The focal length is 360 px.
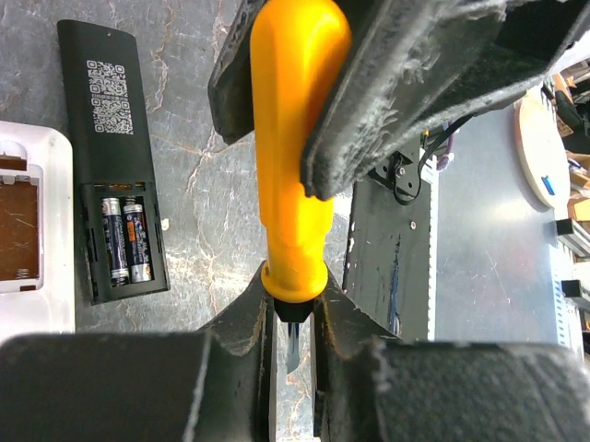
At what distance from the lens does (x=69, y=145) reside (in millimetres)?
177

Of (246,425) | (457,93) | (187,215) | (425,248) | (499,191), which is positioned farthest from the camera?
(499,191)

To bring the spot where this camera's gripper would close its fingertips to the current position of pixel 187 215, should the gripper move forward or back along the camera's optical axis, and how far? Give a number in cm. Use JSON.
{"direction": "forward", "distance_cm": 7.5}

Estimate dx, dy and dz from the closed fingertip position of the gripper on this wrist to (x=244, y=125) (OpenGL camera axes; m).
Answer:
(-0.010, 0.041, 0.068)

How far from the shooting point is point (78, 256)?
18.3 cm

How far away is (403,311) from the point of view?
33.3 centimetres

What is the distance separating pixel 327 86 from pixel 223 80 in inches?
0.82

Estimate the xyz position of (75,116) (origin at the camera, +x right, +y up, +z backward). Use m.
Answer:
(-0.116, 0.054, -0.184)

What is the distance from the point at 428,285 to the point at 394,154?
13.7cm

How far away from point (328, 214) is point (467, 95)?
0.043m

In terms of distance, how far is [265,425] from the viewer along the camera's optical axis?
0.281ft

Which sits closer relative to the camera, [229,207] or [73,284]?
[73,284]

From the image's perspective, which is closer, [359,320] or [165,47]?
[359,320]

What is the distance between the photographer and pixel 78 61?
187 millimetres

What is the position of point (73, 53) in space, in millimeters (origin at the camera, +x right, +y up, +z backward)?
(-118, 88, -186)

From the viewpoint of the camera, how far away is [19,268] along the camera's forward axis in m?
0.157

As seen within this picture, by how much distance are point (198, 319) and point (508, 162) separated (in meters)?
0.553

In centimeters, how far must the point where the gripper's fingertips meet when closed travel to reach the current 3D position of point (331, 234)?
15.3

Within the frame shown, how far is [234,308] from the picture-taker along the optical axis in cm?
9.4

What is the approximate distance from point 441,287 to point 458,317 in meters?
0.044

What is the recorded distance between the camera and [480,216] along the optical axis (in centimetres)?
47.2

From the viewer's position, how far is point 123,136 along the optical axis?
19.5cm

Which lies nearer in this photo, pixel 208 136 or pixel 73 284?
pixel 73 284

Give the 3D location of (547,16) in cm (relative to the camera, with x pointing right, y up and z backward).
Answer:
(6.0, 5.0, -8.7)

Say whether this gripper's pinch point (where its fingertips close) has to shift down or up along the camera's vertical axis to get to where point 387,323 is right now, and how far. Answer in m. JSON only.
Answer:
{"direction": "down", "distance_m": 0.070}

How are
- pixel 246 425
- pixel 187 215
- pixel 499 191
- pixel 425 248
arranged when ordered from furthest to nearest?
pixel 499 191, pixel 425 248, pixel 187 215, pixel 246 425

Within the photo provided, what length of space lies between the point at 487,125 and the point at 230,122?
0.573m
